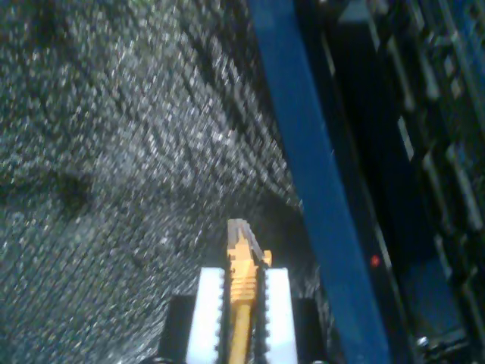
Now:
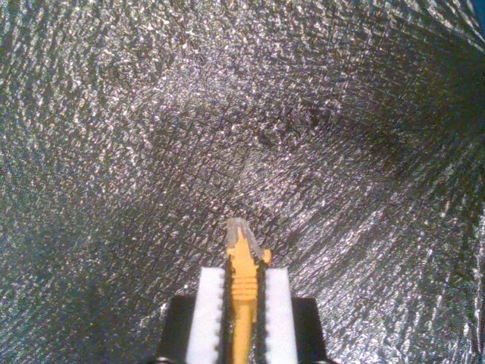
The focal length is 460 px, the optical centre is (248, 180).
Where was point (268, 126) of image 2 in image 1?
[140, 253]
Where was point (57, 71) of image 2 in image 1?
out of view
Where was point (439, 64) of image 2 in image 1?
[267, 215]
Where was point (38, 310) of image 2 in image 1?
out of view
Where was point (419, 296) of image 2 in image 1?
out of view
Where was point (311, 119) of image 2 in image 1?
[173, 249]
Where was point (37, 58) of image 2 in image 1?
out of view
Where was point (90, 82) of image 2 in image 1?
out of view
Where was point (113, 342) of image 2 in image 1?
out of view
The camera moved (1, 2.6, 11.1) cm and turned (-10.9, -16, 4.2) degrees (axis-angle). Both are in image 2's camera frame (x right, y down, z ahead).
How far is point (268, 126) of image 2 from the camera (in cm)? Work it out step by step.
Same point in image 1: (140, 253)
Lens distortion: small
Without the rotation = (140, 253) rotated by (10.9, 16, -4.2) degrees = (273, 166)
Disparity in y = 166 - 126 = 40 px
Pixels from centre = 166 - 180 = -14 px
Depth = (focal length × move down - pixels from centre × move ahead) / disparity = (460 × 2.6 - (-14) × 11.1) / 40 = (1196 - (-155.4)) / 40 = 1351.4 / 40 = 33.8 cm
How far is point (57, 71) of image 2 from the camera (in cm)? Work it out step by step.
Same point in image 1: out of view, so can't triangulate
Depth ≈ 32.1 cm
